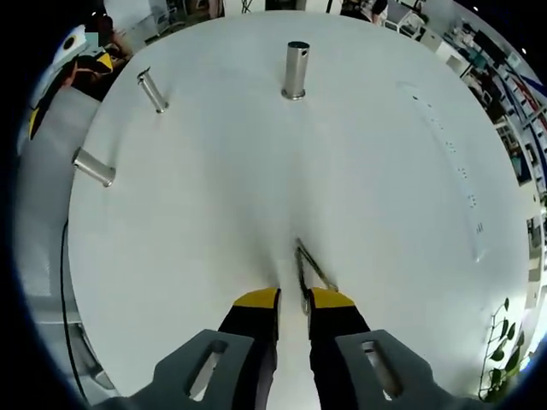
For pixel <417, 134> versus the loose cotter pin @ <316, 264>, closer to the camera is the loose cotter pin @ <316, 264>.
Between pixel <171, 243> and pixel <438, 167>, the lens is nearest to pixel <171, 243>.
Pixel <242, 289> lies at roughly 122 mm from the camera.
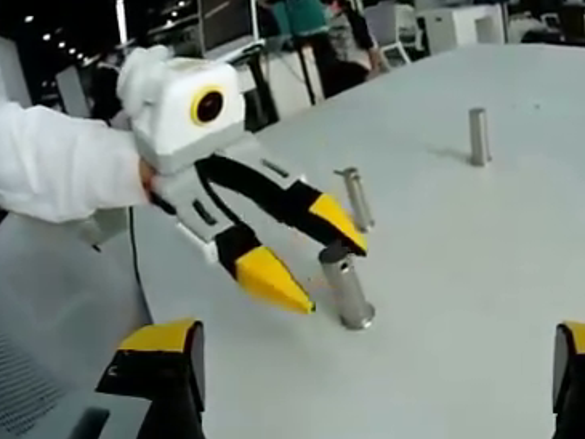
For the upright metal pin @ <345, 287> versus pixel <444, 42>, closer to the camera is the upright metal pin @ <345, 287>.
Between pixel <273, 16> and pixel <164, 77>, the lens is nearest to pixel <164, 77>.
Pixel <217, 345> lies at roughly 262 mm from the camera.
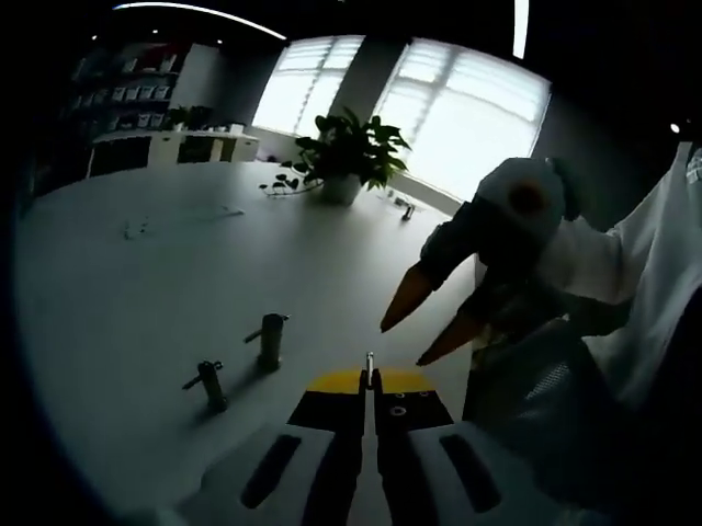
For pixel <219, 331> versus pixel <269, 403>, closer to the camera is pixel <269, 403>.
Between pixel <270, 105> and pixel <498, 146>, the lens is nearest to pixel <498, 146>.
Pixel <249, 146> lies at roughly 2506 mm from the camera.
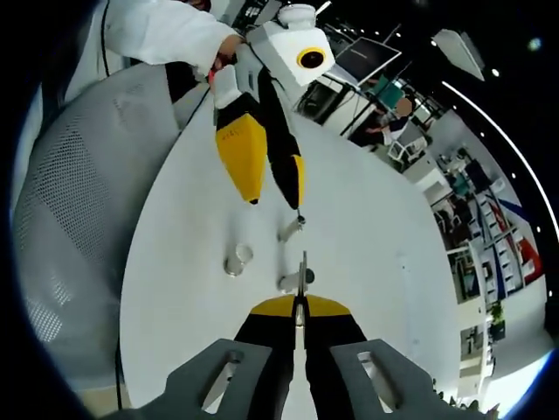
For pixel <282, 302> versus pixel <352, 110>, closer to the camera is pixel <282, 302>.
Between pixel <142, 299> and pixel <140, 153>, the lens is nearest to pixel <142, 299>.
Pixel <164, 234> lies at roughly 206 mm from the camera.
